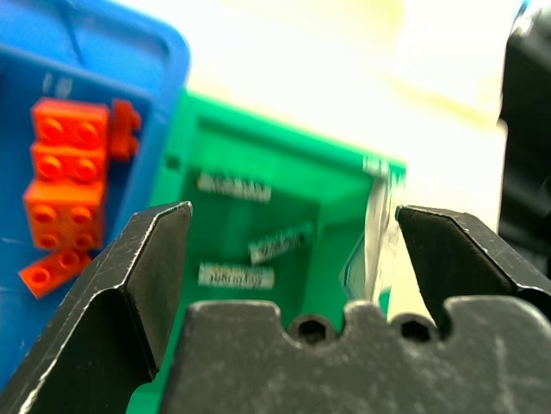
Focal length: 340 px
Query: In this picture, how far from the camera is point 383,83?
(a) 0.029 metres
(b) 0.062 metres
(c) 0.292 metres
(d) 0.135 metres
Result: c
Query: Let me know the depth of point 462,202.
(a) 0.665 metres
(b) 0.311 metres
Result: b
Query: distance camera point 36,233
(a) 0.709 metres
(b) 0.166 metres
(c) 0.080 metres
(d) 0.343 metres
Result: b
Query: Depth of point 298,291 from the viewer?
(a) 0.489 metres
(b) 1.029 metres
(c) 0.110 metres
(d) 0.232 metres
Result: d
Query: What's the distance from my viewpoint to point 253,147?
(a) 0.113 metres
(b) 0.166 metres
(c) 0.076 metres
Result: b
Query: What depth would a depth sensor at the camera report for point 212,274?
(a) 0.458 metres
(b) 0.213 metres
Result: b
